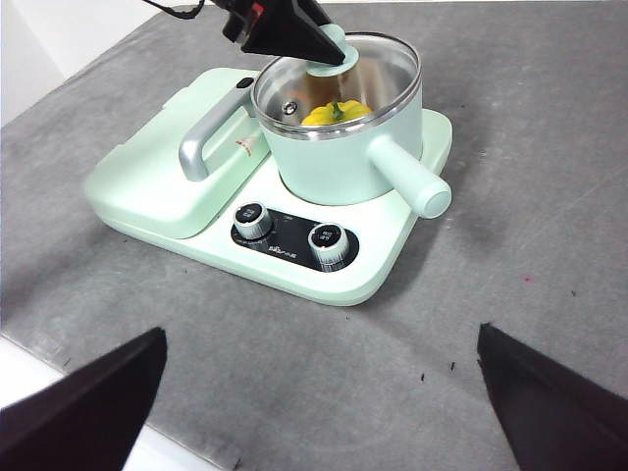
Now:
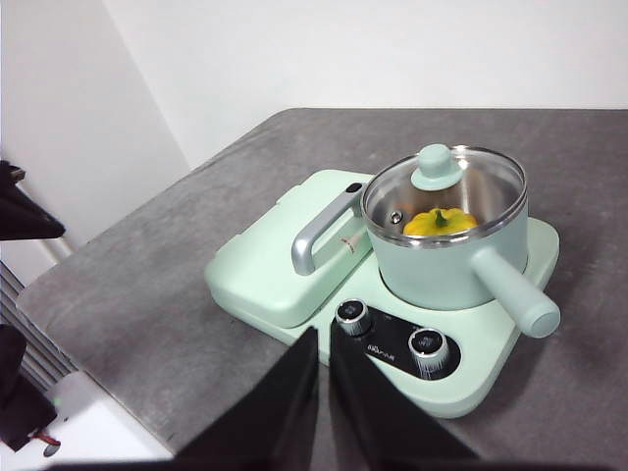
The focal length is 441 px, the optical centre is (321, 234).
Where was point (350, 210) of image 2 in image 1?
[243, 108]
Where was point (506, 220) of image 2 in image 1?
[400, 106]
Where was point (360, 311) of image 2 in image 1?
[259, 213]
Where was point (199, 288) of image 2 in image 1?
[84, 210]
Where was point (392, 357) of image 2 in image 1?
[293, 255]
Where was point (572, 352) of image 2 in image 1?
[462, 235]
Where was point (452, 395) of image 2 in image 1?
[352, 283]
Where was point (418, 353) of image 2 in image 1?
[318, 248]
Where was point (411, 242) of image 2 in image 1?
[308, 134]
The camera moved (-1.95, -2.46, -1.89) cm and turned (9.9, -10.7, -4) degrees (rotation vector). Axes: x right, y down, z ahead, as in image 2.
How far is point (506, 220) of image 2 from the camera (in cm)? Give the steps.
Same point in image 1: (400, 106)
Lens distortion: small
Without the rotation = (400, 106) rotated by (-9.9, 10.7, 4) degrees = (491, 190)
Disparity in y = 190 - 220 = -30 px
Pixels from centre = 190 - 234 = -44 px
Depth = (focal length * move down - pixels from centre * move ahead) / disparity = (441 * (-2.46) - (-44) * (-1.89)) / (-30) = (-1084.86 - 83.16) / (-30) = -1168.02 / (-30) = 38.9 cm
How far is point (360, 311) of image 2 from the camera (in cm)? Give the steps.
Same point in image 1: (259, 213)
Lens distortion: small
Without the rotation = (259, 213) rotated by (-9.9, 10.7, 4) degrees = (341, 288)
Disparity in y = 288 - 311 = -23 px
Pixels from centre = 288 - 234 = 54 px
Depth = (focal length * move down - pixels from centre * move ahead) / disparity = (441 * (-2.46) - 54 * (-1.89)) / (-23) = (-1084.86 - (-102.06)) / (-23) = -982.8 / (-23) = 42.7 cm
